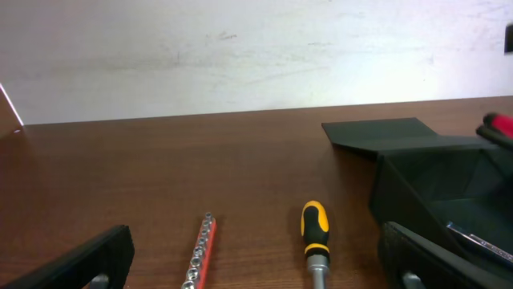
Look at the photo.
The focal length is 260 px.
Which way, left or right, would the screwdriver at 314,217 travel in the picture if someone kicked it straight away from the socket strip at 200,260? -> right
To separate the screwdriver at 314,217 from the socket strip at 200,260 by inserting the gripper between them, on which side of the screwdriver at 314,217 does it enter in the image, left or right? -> left
